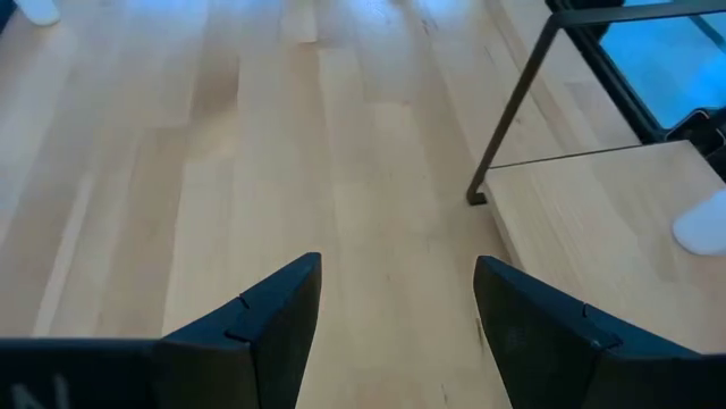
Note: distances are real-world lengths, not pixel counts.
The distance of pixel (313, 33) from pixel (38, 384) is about 494 mm.
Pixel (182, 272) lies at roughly 300 mm from the camera.
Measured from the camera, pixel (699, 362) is 43 mm away.
